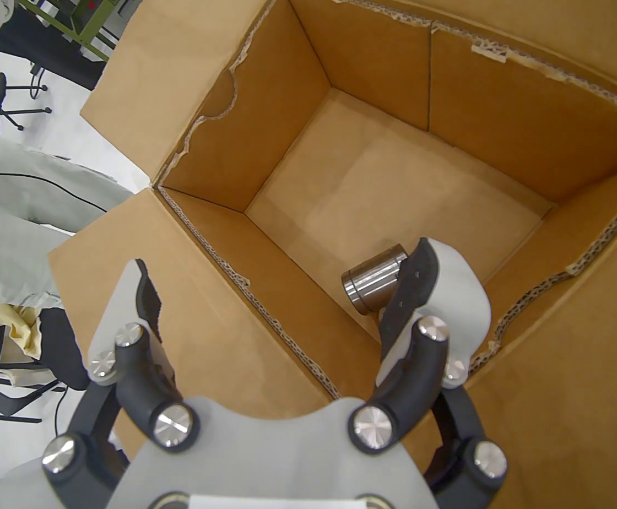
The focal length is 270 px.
> Pixel (x=368, y=233) vs pixel (x=258, y=416): is the first one farther from the camera? (Y/N)
Y
> What is the depth value of pixel (x=384, y=75)? I need it in inches. Round it.
10 inches
> For the log: distance between pixel (x=386, y=256) and pixel (x=258, y=416)? I need it in inches. Round it.
7 inches
> which is nearer, pixel (x=195, y=239) or pixel (x=234, y=141)
pixel (x=195, y=239)
> Say the depth of pixel (x=386, y=256). I need it in inches. Round it.
11 inches
> Pixel (x=411, y=358): less than 2 inches from camera? (Y/N)
N
> How far is pixel (x=384, y=75) located from pixel (x=368, y=233)? I need it in inches. Round it.
6 inches
